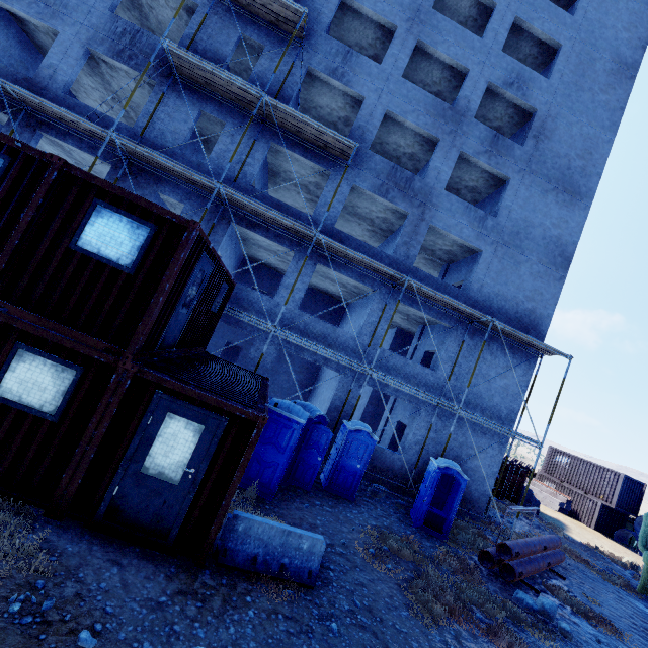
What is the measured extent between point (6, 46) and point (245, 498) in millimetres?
21566

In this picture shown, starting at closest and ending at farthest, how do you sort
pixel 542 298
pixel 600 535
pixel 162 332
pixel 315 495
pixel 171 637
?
pixel 171 637 → pixel 162 332 → pixel 315 495 → pixel 542 298 → pixel 600 535

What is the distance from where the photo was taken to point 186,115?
44.4 ft

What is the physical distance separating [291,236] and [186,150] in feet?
27.1

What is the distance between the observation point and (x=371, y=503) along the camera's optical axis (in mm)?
11469

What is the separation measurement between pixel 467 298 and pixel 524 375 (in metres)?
4.64

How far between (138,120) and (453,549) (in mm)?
19777

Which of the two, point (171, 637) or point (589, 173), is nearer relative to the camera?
point (171, 637)

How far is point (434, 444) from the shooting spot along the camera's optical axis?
1453 cm

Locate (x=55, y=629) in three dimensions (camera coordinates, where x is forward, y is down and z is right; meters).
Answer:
(3.59, 3.39, -2.98)

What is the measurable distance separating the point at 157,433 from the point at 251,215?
33.9ft

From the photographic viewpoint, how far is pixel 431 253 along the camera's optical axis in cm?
1895

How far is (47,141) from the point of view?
1515 centimetres

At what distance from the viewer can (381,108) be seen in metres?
14.9

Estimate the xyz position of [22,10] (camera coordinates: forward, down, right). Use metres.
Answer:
(12.75, -12.33, -11.85)

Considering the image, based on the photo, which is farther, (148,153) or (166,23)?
(166,23)

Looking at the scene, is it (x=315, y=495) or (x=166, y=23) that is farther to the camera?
(x=166, y=23)

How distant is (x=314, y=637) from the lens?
4941 mm

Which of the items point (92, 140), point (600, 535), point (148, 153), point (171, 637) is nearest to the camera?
point (171, 637)

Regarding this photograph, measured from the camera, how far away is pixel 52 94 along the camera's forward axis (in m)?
12.8

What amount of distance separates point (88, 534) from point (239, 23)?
61.3ft

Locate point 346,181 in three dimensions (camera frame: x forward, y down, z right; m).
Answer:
(14.51, -6.37, 1.02)

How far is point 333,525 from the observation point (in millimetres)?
8680
